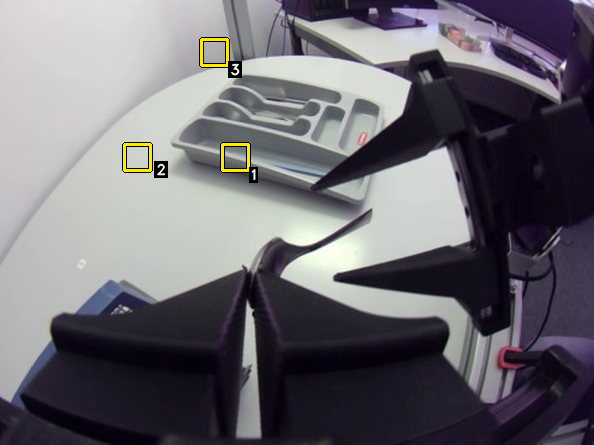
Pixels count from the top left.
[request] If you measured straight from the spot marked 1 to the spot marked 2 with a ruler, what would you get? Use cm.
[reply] It's about 27.0cm.
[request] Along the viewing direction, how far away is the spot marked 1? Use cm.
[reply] The camera is 44.0cm from the spot marked 1.
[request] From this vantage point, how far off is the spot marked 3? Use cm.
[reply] The camera is 96.1cm from the spot marked 3.
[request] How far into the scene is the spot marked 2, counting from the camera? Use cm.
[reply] Depth: 53.6cm.
